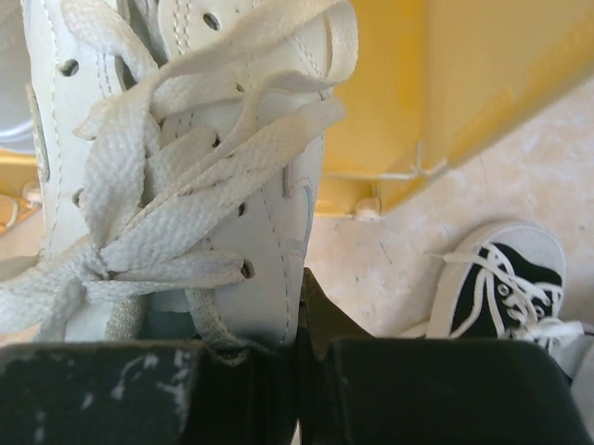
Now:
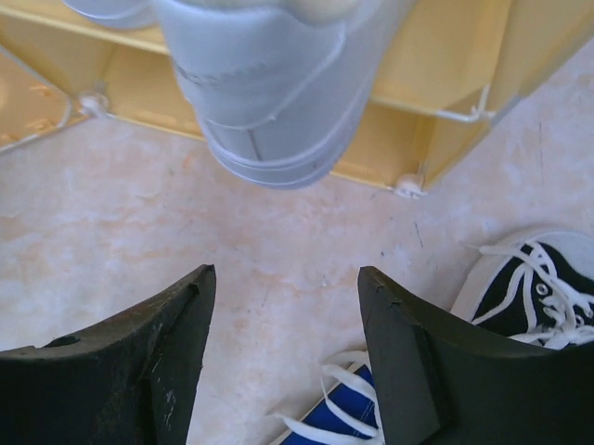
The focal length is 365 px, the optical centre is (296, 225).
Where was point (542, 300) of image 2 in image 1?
[505, 301]
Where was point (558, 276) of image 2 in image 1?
[515, 273]
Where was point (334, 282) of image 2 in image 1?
hidden
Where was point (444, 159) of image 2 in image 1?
[394, 192]
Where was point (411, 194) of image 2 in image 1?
[371, 219]
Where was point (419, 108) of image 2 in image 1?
[363, 175]
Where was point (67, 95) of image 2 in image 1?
[10, 197]
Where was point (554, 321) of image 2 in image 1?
[518, 322]
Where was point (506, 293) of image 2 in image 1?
[473, 302]
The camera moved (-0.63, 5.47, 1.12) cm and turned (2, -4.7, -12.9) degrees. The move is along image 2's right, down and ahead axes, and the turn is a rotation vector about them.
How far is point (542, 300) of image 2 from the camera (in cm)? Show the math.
Same point in image 1: (505, 301)
Lens distortion: small
Corrected for the turn = (505, 301) rotated by (-2, 4.7, 12.9) degrees = (523, 370)
Shift in y = 370 − 300 = 70 px
Pixels from centre = 370 − 225 = 145 px
Depth = (focal length × move down − pixels from centre × move ahead) ÷ shift = (365 × 5.47 − 145 × 1.12) ÷ 70 = (1996.55 − 162.4) ÷ 70 = 1834.15 ÷ 70 = 26.2 cm
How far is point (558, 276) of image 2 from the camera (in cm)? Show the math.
Same point in image 1: (515, 273)
Lens distortion: small
Corrected for the turn = (515, 273) rotated by (-2, 4.7, 12.9) degrees = (540, 343)
Shift in y = 343 − 276 = 67 px
Pixels from centre = 343 − 225 = 118 px
Depth = (focal length × move down − pixels from centre × move ahead) ÷ shift = (365 × 5.47 − 118 × 1.12) ÷ 67 = (1996.55 − 132.16) ÷ 67 = 1864.39 ÷ 67 = 27.8 cm
